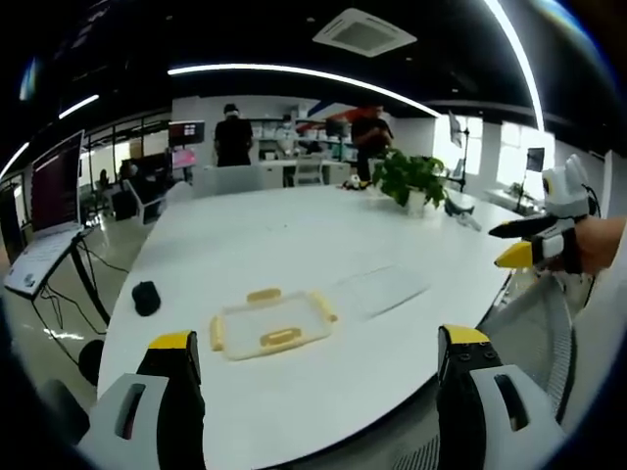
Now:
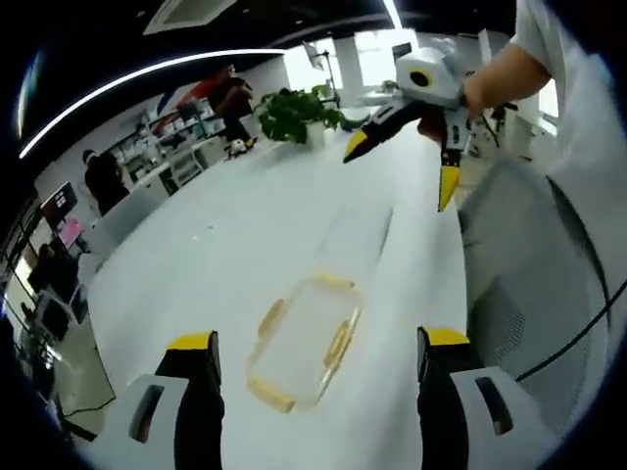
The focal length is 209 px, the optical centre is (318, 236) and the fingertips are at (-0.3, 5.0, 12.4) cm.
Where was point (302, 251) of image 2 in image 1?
[325, 277]
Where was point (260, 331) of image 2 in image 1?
[248, 298]
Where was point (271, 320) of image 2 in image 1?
[261, 298]
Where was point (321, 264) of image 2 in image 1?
[326, 292]
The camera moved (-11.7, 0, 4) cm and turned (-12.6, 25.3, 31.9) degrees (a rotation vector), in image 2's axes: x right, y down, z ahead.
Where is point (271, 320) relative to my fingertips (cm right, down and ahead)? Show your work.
Match in image 1: (261, 298)
Lens distortion: small
Without the rotation = (261, 298) rotated by (12.6, -25.3, -31.9) degrees = (193, 310)
Parallax in x = 193 − 271 = -78 px
Pixels from centre = 193 − 318 = -125 px
Depth = (focal length × move right − pixels from centre × move ahead) ÷ parallax = (209 × (-11.7) − (-125) × 4) ÷ (-78) = (-2445.3 − (-500)) ÷ (-78) = -1945.3 ÷ (-78) = 24.9 cm
Right of the camera ≈ -6.1 cm
Down from the camera ≈ 11.0 cm
Offset = (right, down, depth) − fingertips = (-6.1, 11.0, 24.9) − (-0.3, 5.0, 12.4) = (-5.8, 6.0, 12.5) cm
Between the fingers? no
